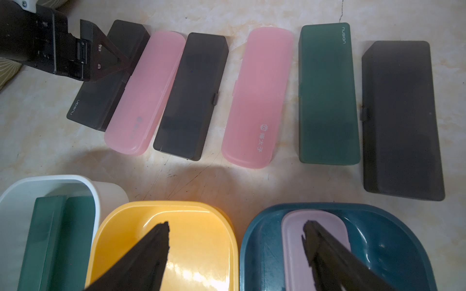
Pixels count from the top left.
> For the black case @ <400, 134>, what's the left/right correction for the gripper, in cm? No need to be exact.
right: 20 cm
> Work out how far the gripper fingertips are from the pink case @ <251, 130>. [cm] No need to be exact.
17 cm
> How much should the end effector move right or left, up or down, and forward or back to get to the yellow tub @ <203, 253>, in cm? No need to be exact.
left: 5 cm / down: 14 cm / forward: 8 cm
